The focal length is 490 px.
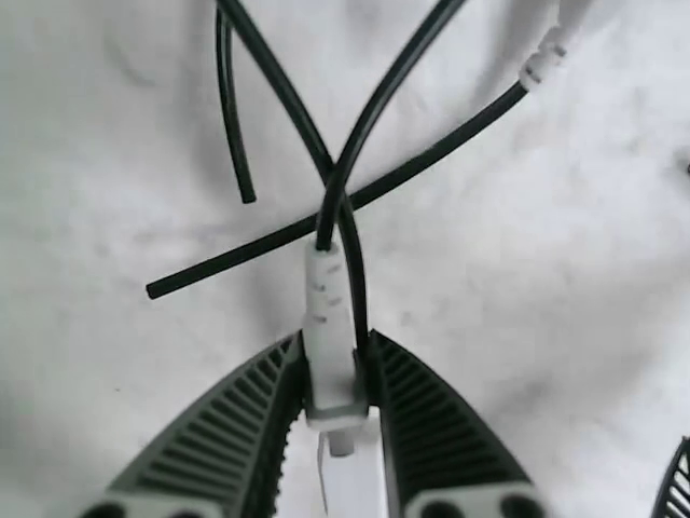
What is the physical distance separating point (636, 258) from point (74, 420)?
0.237 m

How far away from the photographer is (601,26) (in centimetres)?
10.6

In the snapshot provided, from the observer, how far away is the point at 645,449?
7.98 inches

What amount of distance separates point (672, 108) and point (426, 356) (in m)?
0.106

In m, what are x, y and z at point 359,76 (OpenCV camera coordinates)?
(0.006, -0.043, 0.119)

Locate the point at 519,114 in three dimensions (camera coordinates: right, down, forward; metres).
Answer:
(0.045, -0.034, 0.120)

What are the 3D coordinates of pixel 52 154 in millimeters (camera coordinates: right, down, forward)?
(-81, -29, 140)

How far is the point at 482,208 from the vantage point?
13.7 cm

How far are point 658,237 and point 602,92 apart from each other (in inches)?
1.98

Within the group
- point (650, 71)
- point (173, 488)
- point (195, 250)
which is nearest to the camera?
point (173, 488)

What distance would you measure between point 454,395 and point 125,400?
0.165 metres

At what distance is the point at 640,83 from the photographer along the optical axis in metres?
0.113

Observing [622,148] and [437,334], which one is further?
[437,334]

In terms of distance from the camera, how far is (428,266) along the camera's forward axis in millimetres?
152

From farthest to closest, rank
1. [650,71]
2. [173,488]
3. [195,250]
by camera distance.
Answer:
1. [195,250]
2. [650,71]
3. [173,488]

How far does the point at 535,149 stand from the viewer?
12.5cm

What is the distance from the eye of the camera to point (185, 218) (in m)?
0.149

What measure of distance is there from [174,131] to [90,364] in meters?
0.118

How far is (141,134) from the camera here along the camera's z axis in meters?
0.134

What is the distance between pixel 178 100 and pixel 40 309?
106mm

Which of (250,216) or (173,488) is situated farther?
(250,216)

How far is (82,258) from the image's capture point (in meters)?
0.163
